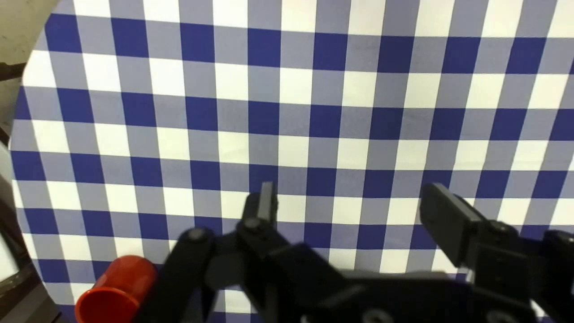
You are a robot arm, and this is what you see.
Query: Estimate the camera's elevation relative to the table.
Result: approximately 43.0cm
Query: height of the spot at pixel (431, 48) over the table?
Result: approximately 0.0cm
